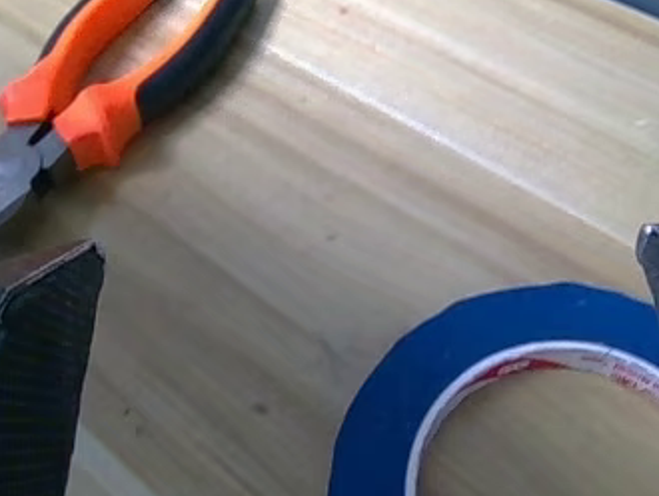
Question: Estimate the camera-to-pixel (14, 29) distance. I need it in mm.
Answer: 292 millimeters.

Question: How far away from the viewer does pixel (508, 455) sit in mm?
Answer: 191 millimeters.

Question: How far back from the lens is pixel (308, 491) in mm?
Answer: 187 millimeters.

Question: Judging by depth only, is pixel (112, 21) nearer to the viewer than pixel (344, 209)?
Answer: Nope.

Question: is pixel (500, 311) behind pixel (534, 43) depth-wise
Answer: Nope.

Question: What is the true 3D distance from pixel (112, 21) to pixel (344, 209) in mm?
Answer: 115 millimeters.

